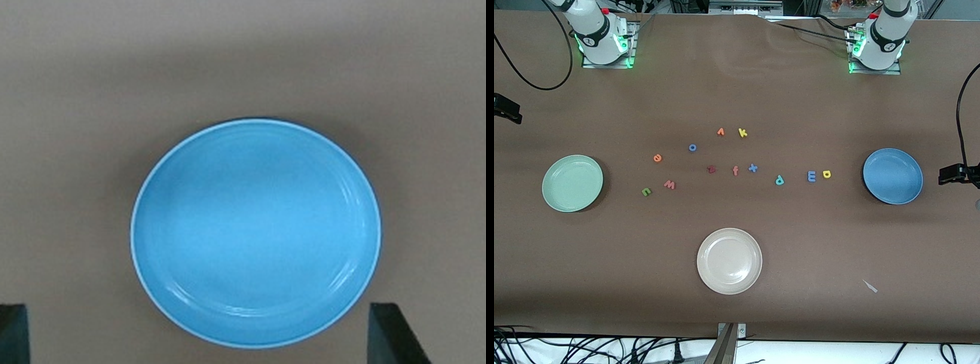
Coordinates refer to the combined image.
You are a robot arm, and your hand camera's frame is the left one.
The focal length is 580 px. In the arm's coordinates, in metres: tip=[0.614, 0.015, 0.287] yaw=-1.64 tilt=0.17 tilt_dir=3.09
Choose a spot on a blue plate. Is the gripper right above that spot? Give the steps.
Blue plate: pixel (253, 235)
Going straight down, the gripper lands at: (221, 82)
Gap right in the image ~ 0.023 m
Gap up in the image ~ -0.127 m
Image right, in the arm's axes = (cos(yaw), sin(yaw)) = (cos(-1.64), sin(-1.64)) = (-0.069, -0.998)
Image up, in the arm's axes = (-sin(yaw), cos(yaw)) = (0.998, -0.069)
Move = gap right * image right + gap up * image up = 0.023 * (-0.069, -0.998) + (-0.127) * (0.998, -0.069) = (-0.128, -0.014) m
New position = tip + move = (0.614, 0.015) + (-0.128, -0.014) = (0.486, 0.001) m
Length of the move = sqrt((-0.128)**2 + (-0.014)**2) = 0.129 m
Lined up (within 0.02 m)? 0.129 >= 0.02, so no
